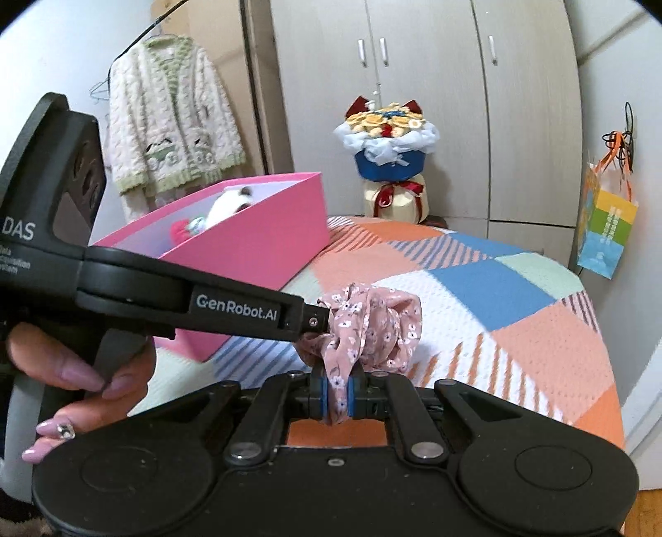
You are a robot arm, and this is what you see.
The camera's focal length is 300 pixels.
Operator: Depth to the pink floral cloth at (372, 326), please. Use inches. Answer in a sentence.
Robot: The camera depth at the pink floral cloth at (372, 326) is 6.2 inches.
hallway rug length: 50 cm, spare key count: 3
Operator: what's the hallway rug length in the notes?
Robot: 50 cm
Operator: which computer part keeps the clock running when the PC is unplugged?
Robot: the CMOS battery
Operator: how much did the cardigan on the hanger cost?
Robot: Can't tell its price from the photo.
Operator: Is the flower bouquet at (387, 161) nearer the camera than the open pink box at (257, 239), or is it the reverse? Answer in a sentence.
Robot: Between the flower bouquet at (387, 161) and the open pink box at (257, 239), the lens is nearest to the open pink box.
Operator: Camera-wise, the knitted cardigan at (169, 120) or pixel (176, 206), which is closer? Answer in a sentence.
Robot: In the comparison between the knitted cardigan at (169, 120) and pixel (176, 206), the closer to the camera is pixel (176, 206).
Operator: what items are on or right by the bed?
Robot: There's an open pink box, a yellow flower bouquet and a pink floral piece of fabric in the gripper.
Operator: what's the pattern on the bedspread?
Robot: It's a patchwork of coloured blocks, some plain and some striped.
